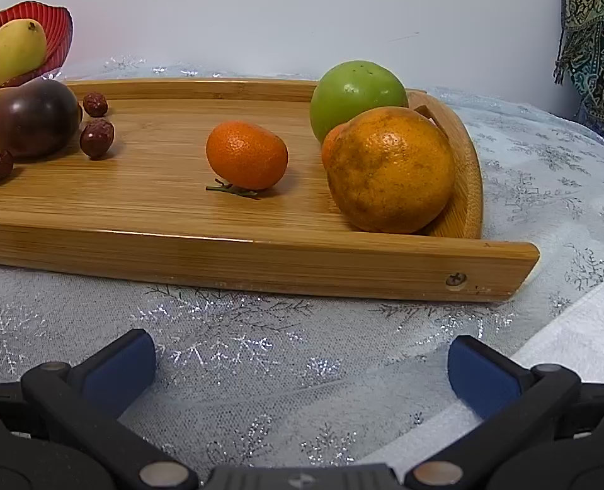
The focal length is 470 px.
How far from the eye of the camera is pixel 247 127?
0.220 m

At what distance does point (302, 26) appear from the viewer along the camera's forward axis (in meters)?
0.643

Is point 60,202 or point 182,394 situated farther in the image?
point 60,202

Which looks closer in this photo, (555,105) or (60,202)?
(60,202)

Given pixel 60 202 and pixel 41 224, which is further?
pixel 60 202

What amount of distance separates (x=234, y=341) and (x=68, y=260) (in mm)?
79

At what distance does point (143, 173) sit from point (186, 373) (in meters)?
0.141

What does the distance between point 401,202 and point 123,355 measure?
0.113 meters

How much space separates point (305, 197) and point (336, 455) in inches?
5.36

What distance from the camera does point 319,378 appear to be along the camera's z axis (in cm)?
14.8

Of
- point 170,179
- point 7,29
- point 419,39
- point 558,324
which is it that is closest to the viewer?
point 558,324

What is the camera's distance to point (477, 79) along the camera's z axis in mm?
666

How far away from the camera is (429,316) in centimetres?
17.1

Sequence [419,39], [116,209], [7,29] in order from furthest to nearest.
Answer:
[419,39] → [7,29] → [116,209]

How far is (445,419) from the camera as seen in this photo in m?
0.133

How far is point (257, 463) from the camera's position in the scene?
0.122 meters

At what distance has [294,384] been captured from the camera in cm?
14.6

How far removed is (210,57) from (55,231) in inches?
22.86

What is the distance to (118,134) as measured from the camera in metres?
0.308

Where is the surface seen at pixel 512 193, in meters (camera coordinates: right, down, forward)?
(0.129, -0.031, 0.267)

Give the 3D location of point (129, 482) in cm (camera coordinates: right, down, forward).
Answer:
(-2.4, 3.3, 5.5)

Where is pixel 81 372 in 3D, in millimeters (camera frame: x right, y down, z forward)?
(-48, 28, 93)

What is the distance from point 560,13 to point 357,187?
0.662m
